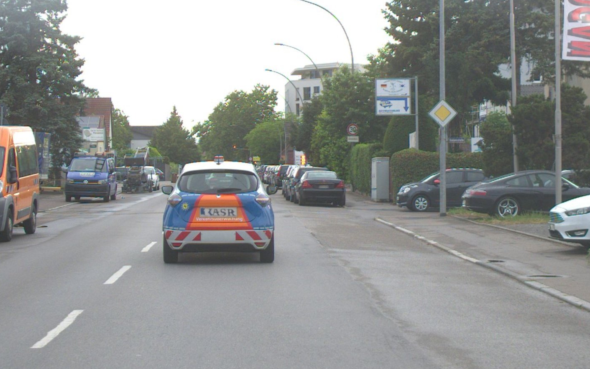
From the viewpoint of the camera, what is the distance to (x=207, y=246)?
68.6 feet

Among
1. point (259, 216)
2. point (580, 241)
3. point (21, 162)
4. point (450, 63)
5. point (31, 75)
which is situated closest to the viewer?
point (259, 216)

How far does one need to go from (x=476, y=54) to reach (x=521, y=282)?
1355 inches

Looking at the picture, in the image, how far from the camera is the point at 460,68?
5272 centimetres

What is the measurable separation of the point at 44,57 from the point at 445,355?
62.6 m

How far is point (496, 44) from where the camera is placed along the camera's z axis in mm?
52370

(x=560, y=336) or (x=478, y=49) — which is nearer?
(x=560, y=336)

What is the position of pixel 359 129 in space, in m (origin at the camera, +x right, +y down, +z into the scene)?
(3.28, -2.78, 72.47)

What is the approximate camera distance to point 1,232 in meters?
29.5

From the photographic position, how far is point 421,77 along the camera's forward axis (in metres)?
52.2

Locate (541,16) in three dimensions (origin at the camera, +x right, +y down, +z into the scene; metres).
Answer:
(8.93, -6.02, 52.05)

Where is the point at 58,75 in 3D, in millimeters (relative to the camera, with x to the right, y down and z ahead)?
(-12112, -5549, 73280)

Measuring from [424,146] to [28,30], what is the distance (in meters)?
28.6

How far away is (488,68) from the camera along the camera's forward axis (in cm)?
5366

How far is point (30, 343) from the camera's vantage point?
1225cm

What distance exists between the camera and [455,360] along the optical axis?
1121 cm

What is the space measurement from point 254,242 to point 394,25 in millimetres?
45113

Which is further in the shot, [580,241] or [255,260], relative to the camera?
[580,241]

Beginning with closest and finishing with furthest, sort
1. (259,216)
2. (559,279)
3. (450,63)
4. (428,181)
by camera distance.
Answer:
(559,279) → (259,216) → (428,181) → (450,63)

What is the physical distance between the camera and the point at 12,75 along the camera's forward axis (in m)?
71.6

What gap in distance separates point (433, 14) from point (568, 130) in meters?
21.0

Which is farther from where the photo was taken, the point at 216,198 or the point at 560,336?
the point at 216,198

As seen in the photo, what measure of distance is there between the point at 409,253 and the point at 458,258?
1444 millimetres
